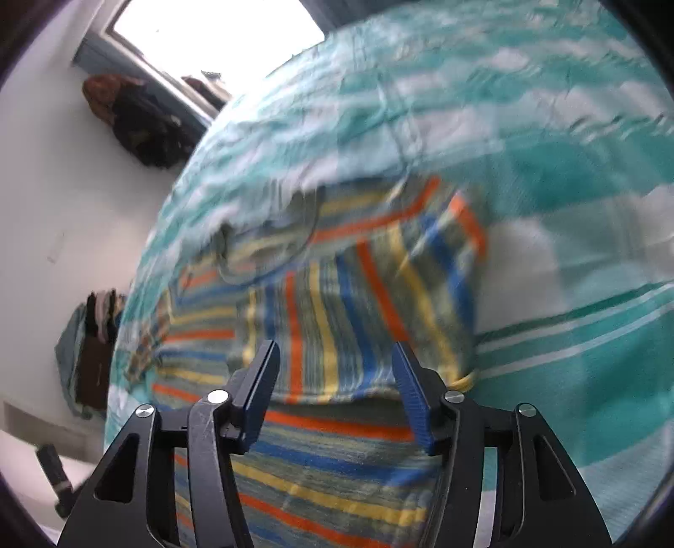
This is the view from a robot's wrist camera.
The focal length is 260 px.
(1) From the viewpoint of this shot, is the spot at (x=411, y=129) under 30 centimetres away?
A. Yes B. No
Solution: A
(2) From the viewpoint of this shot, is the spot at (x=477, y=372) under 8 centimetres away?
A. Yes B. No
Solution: B
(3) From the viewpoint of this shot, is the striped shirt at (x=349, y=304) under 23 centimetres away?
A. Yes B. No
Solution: A
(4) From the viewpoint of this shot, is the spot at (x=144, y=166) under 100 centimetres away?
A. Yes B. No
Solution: B
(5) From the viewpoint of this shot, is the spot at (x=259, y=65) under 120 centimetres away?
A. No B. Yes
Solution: A
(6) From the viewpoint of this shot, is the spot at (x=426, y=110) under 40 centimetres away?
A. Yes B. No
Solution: A
